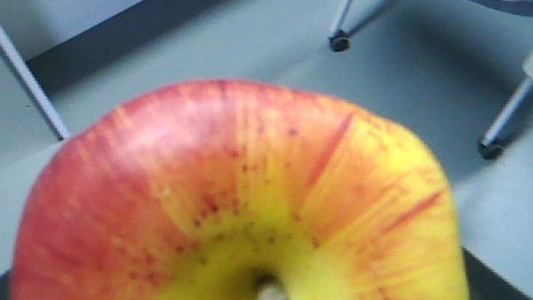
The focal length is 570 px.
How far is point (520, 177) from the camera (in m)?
1.357
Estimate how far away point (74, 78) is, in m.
1.627
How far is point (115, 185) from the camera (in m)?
0.082
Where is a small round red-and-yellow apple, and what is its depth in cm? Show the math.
Location: (241, 243)
Edges: (16, 245), (459, 245)
Size in the image = 459 - 16 = 443 px
Real size ≈ 6.6 cm
Distance = focal length · real size / size in the image = 570 · 6.6 / 443 = 8.5 cm
